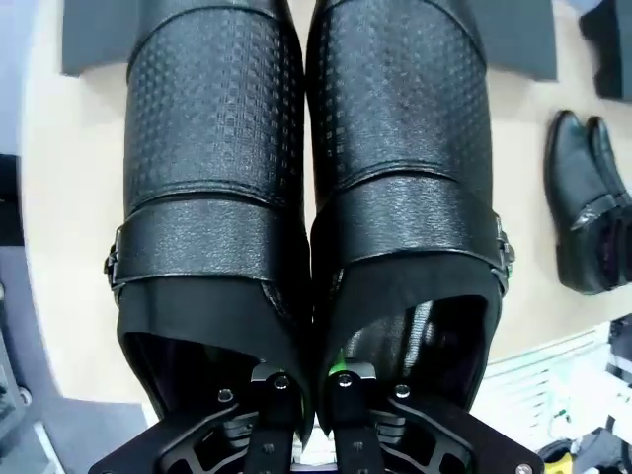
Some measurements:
Input: Estimate the distance from the camera to the spot at [405, 169].
Output: 4.1 inches.
Input: which one is more distant the spot at [470, 242] or the spot at [567, 205]
Output: The spot at [567, 205].
Input: 2 inches: is the spot at [429, 137] farther than that from the camera?
Output: Yes.
Input: Along the viewing direction, how far away is the spot at [156, 317]?
Output: 3.6 inches.
Input: Depth check: which is nearer the camera, the spot at [53, 431] or the spot at [33, 138]?
Output: The spot at [33, 138].
Input: How far off is the spot at [405, 169] from the spot at [429, 137]?
Output: 0.6 inches.
